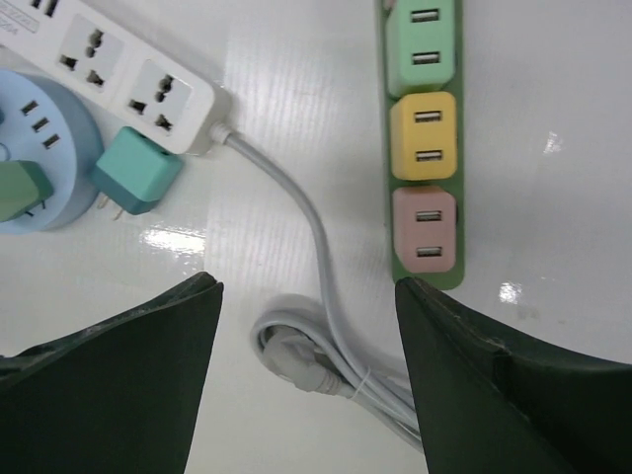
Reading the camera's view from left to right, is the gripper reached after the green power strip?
no

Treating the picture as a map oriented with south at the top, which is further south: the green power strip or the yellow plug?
the yellow plug

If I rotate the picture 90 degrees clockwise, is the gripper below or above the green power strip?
above

